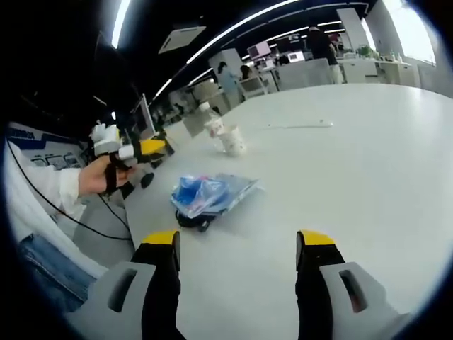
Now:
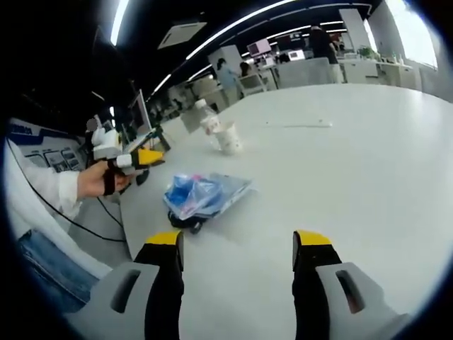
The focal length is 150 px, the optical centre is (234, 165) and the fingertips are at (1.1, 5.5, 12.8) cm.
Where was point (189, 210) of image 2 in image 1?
[197, 209]
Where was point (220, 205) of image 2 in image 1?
[227, 203]
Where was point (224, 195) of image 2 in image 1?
[230, 194]
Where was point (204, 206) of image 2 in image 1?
[211, 204]
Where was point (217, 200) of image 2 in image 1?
[224, 199]
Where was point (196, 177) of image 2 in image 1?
[203, 177]
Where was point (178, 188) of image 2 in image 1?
[185, 189]
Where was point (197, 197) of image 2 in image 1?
[205, 196]
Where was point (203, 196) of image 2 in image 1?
[211, 194]
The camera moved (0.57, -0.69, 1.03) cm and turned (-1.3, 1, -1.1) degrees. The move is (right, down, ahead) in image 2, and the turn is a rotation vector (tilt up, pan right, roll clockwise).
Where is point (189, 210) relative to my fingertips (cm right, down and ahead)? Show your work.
In image 1: (197, 209)
Lens distortion: small
Corrected for the turn = (197, 209) rotated by (1.3, -1, 1.1) degrees = (194, 205)
Disparity in x = 194 - 189 = 5 px, too small to triangulate
Depth ≈ 23.3 cm
Right of the camera ≈ -7.5 cm
Down from the camera ≈ 7.5 cm
From the fingertips = (right, down, depth) - fingertips = (-7.5, 7.5, 23.3) - (1.1, 5.5, 12.8) = (-8.6, 2.0, 10.5) cm
Would closing now pinch that exact spot? no
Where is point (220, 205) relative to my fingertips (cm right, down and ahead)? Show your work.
In image 1: (227, 203)
Lens distortion: small
Corrected for the turn = (227, 203) rotated by (1.3, -1, 1.1) degrees = (224, 199)
Disparity in y = 199 - 205 = -6 px, too small to triangulate
Depth ≈ 23.3 cm
Right of the camera ≈ -2.3 cm
Down from the camera ≈ 6.4 cm
From the fingertips = (right, down, depth) - fingertips = (-2.3, 6.4, 23.3) - (1.1, 5.5, 12.8) = (-3.4, 0.9, 10.5) cm
Would closing now pinch that exact spot? no
